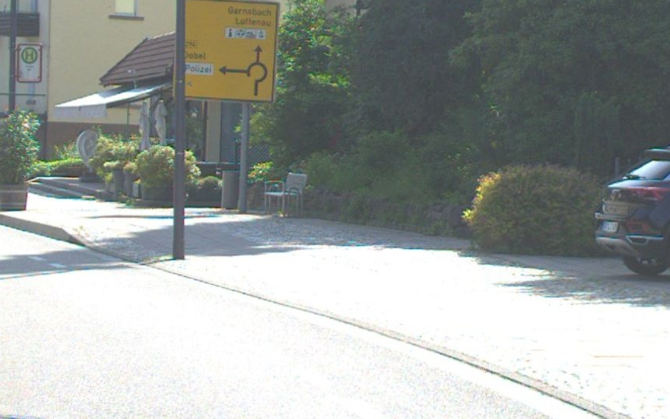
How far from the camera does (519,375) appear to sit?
55.6ft

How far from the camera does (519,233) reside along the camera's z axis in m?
35.0

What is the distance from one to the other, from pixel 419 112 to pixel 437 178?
19.8ft

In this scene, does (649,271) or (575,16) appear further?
(575,16)

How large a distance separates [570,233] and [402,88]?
16.5 m

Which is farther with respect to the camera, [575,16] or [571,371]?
[575,16]

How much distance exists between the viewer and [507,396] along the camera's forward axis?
15.5m

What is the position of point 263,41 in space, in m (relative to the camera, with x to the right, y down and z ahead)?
(-1.40, -3.26, 51.90)

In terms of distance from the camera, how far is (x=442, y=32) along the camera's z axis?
44484mm

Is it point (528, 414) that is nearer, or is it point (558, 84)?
point (528, 414)

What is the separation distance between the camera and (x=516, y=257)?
33345 mm

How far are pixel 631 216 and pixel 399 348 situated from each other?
11839 mm

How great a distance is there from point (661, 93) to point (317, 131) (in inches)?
647

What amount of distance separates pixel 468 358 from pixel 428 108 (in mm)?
29238

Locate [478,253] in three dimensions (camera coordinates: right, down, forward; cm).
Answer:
(184, 56, 3419)

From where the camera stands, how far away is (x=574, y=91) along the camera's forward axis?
4022cm

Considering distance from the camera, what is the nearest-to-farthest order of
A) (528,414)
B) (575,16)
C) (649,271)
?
(528,414) → (649,271) → (575,16)

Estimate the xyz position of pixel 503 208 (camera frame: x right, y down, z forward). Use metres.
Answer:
(2.24, -0.01, 35.41)

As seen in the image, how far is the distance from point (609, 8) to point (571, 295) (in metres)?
13.6

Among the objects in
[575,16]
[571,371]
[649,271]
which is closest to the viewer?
[571,371]

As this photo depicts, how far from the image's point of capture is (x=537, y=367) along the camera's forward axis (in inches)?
684

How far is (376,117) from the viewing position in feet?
169

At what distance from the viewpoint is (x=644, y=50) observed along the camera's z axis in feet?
131
